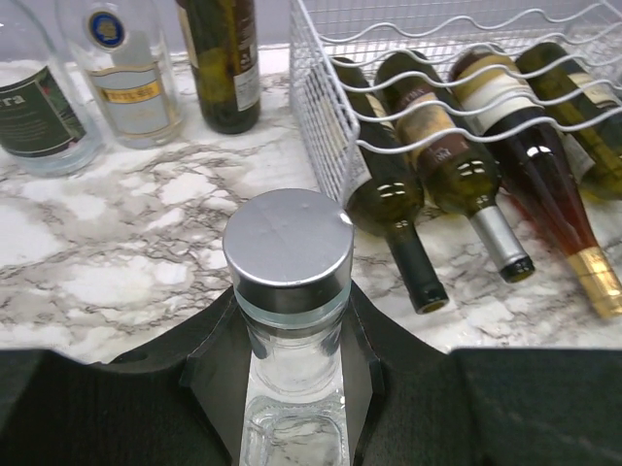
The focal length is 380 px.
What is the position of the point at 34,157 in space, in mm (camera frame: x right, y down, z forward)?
(-283, -81, 380)

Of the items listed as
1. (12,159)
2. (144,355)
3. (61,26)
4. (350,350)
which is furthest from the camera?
(12,159)

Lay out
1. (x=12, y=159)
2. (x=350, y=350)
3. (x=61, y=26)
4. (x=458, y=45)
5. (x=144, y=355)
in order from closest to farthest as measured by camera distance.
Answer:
(x=144, y=355)
(x=350, y=350)
(x=61, y=26)
(x=12, y=159)
(x=458, y=45)

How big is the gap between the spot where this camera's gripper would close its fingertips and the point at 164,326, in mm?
230

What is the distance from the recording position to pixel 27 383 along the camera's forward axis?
3.4cm

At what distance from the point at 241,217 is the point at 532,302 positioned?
0.358 m

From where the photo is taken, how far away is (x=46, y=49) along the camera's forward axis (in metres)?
0.335

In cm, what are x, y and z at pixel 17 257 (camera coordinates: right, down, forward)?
(-28.3, 1.9, 35.9)

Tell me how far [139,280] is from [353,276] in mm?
202

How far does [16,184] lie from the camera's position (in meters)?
0.404

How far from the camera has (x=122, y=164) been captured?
1.403ft

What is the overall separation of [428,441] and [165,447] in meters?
0.044

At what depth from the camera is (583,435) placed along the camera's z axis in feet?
0.098

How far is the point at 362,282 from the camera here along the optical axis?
369 millimetres

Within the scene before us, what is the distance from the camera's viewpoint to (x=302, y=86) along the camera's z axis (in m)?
0.406

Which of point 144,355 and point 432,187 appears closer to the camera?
point 144,355

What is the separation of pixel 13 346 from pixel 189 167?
234 mm

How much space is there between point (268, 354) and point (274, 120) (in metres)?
0.402

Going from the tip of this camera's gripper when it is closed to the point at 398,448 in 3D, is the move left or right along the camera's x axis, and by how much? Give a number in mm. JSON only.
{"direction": "right", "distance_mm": 20}

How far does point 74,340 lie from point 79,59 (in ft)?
0.841

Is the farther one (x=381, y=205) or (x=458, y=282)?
(x=458, y=282)

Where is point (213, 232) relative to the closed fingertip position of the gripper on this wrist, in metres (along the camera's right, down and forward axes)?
(-0.096, -0.024, 0.239)

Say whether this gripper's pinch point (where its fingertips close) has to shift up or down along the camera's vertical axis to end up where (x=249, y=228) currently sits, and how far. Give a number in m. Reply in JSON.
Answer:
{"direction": "up", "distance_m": 0.021}

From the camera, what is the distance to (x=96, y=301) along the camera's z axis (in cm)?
34.1

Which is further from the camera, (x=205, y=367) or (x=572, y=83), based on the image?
(x=572, y=83)

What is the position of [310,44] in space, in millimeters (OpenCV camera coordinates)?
(-3, -176, 343)

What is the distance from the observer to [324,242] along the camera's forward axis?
98mm
